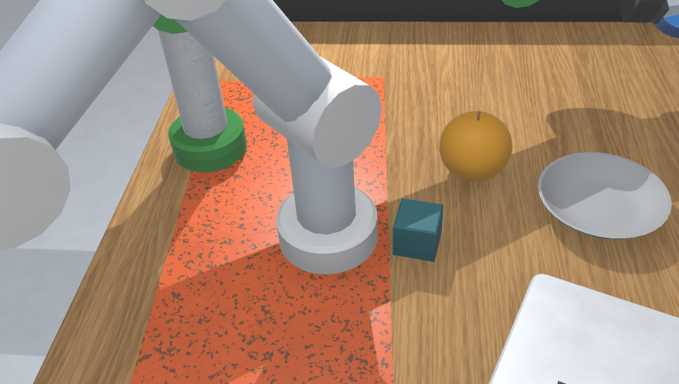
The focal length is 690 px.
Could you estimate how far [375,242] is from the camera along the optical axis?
629 millimetres

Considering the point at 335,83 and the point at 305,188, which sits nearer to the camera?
the point at 335,83

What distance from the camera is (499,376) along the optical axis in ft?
1.701

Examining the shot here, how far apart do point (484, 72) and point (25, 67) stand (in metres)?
0.596

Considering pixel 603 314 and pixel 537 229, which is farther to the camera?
pixel 537 229

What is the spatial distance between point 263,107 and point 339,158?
72 mm

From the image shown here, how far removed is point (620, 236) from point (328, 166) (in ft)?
0.886

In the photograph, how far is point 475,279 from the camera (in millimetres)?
604

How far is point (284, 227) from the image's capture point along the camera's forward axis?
2.005 feet

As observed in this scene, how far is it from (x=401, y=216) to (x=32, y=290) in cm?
108.1

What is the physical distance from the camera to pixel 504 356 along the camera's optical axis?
0.531m

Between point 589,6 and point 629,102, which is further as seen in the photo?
point 589,6

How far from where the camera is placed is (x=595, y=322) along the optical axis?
0.550m

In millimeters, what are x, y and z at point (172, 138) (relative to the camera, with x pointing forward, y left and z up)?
(718, 173, 56)

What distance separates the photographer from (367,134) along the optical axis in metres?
0.542

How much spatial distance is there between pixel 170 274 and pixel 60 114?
0.277m

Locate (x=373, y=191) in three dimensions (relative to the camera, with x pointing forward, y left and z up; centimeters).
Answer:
(69.1, -3.4, 0.0)

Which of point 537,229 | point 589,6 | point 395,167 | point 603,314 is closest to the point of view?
point 603,314

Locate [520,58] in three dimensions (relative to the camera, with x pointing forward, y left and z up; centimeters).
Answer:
(86.0, -22.5, 16.6)

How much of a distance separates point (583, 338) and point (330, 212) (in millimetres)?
225

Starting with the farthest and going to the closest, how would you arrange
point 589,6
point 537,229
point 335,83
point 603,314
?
point 589,6 → point 537,229 → point 603,314 → point 335,83

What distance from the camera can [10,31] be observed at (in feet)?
7.375

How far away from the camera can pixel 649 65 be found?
2.739ft
